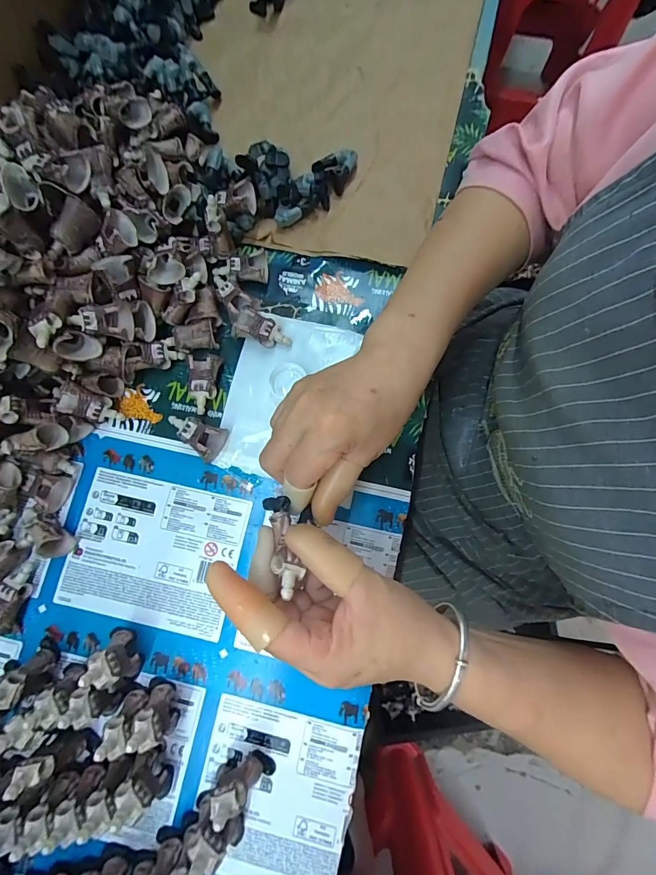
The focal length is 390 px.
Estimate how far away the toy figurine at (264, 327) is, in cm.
33.4
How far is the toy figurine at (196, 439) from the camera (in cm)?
31.9
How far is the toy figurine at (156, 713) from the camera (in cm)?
26.1
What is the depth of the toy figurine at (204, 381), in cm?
32.7
